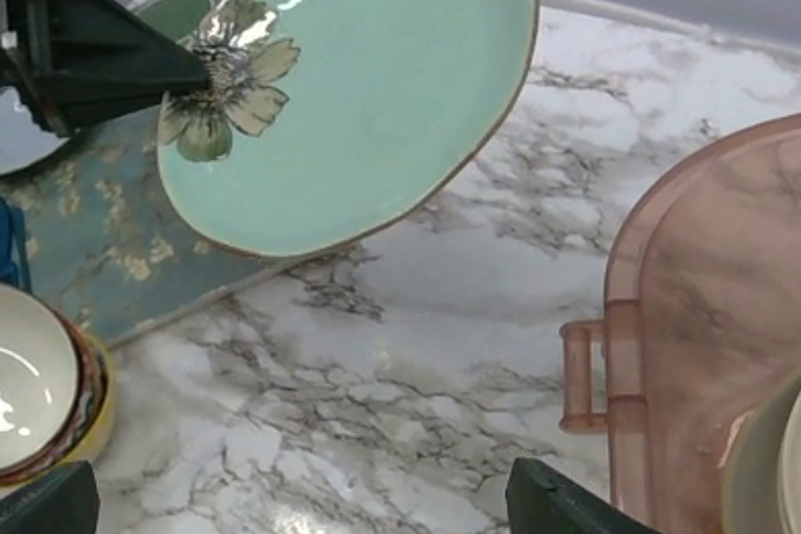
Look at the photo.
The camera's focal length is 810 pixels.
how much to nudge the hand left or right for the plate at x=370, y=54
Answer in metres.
Right 0.027 m.
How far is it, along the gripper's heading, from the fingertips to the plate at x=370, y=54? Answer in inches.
11.1 in.
